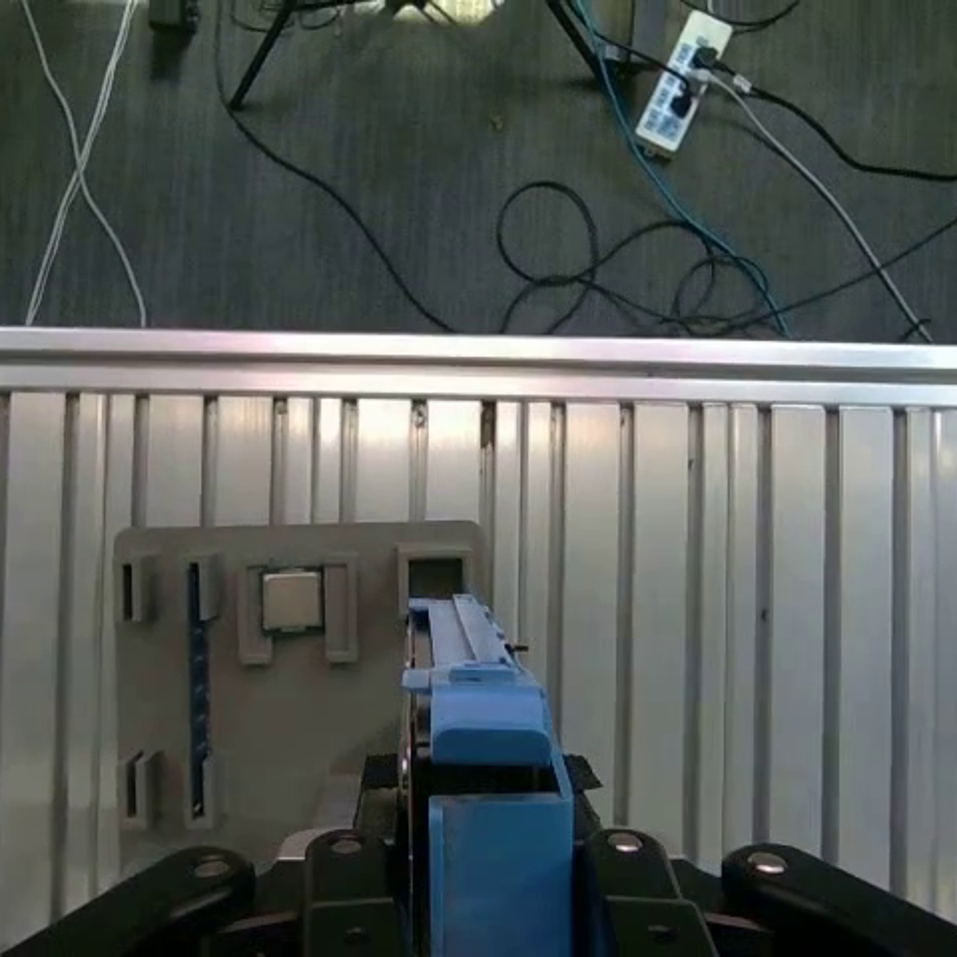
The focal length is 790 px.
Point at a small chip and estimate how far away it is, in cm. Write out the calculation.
Position in the image: (288, 601)
Endpoints: (289, 571), (292, 631)
Apparent size = √((292 - 289)² + (631 - 571)²) = 60 px
True size ≈ 3.3 cm
Depth = focal length × true size / apparent size = 790 × 3.3 / 60 = 43.5 cm
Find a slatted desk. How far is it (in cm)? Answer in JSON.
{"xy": [784, 601], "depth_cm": 45.3}
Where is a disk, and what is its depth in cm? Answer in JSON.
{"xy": [463, 642], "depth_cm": 18.1}
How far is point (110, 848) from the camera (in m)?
0.445
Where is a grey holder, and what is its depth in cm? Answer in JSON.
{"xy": [168, 549], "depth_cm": 44.2}
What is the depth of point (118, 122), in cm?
131.3
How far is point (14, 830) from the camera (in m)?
0.445
